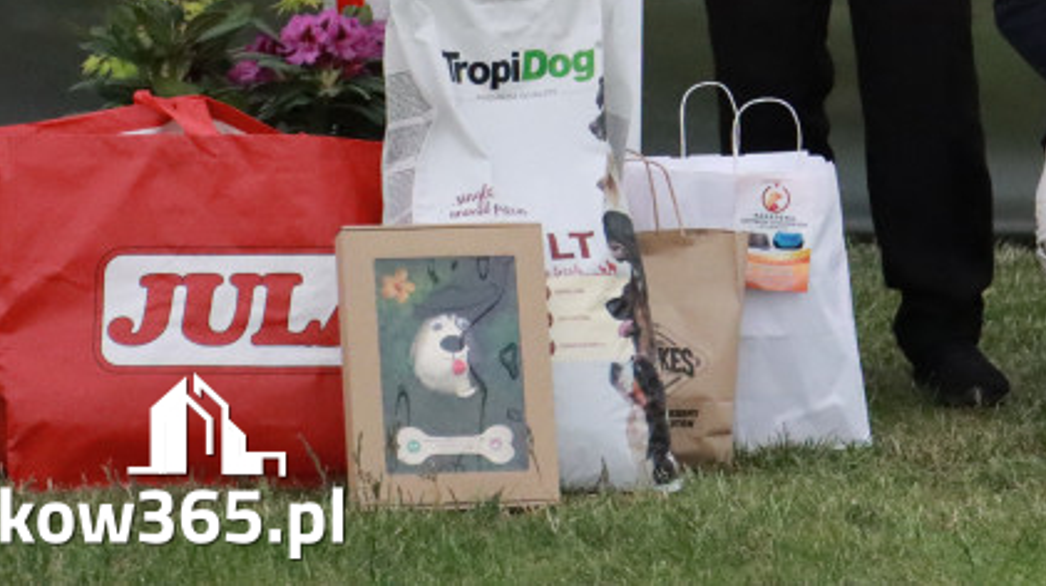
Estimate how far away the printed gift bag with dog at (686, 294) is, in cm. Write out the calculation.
Edges: (667, 159), (717, 465)
Actual size ≈ 39.3 cm
Apparent size = √((717 − 667)² + (465 − 159)²) = 310 px
Focal length ≈ 5830 px
Depth = focal length × actual size / apparent size = 5830 × 39.3 / 310 = 739.1 cm
